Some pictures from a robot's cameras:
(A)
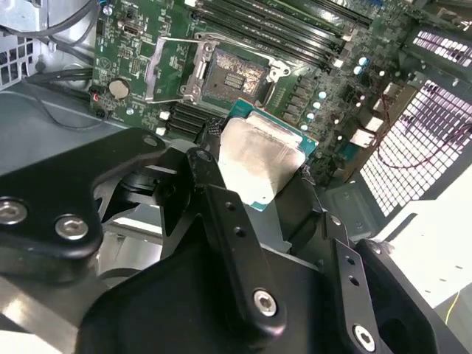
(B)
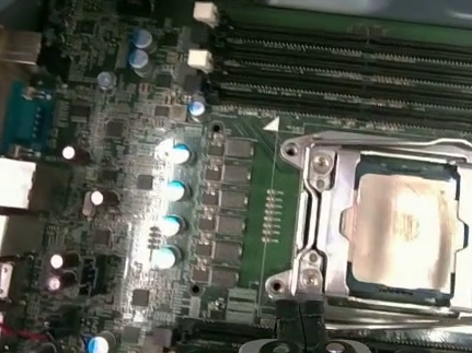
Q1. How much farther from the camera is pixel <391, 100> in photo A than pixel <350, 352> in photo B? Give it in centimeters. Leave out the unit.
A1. 19

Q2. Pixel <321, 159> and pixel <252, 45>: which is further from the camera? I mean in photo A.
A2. pixel <321, 159>

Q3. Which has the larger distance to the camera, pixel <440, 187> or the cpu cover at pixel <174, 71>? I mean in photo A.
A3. cpu cover at pixel <174, 71>

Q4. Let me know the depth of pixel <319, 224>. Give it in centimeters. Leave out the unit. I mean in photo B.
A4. 17

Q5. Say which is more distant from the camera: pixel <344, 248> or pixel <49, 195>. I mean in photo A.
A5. pixel <344, 248>

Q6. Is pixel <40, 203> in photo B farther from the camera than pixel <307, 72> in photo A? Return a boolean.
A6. false

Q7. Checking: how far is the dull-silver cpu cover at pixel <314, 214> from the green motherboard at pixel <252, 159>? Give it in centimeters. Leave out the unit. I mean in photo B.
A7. 3

